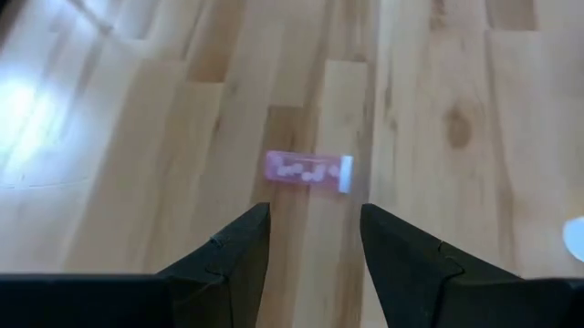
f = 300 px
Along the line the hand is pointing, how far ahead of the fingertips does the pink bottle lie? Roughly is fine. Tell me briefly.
About 0.11m along the axis.

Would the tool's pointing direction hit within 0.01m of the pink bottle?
No

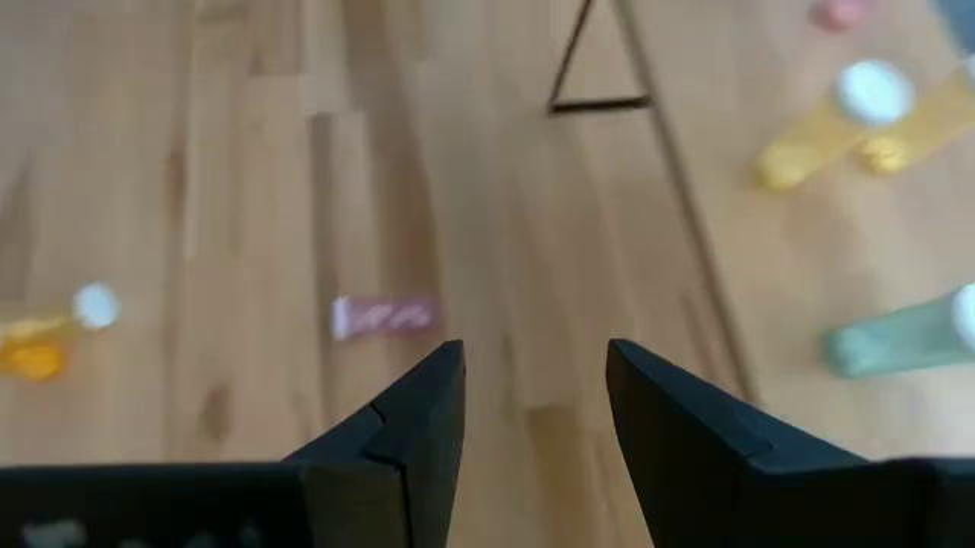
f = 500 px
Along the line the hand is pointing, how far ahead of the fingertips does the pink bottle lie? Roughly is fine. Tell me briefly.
About 0.21m along the axis.

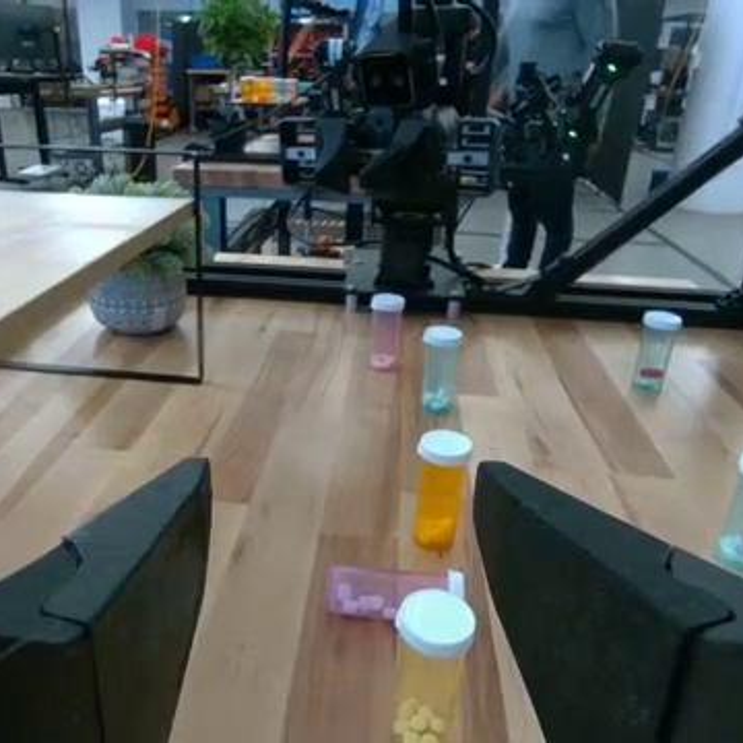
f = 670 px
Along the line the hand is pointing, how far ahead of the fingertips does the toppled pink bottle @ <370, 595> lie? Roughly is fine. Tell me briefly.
About 0.17m along the axis.

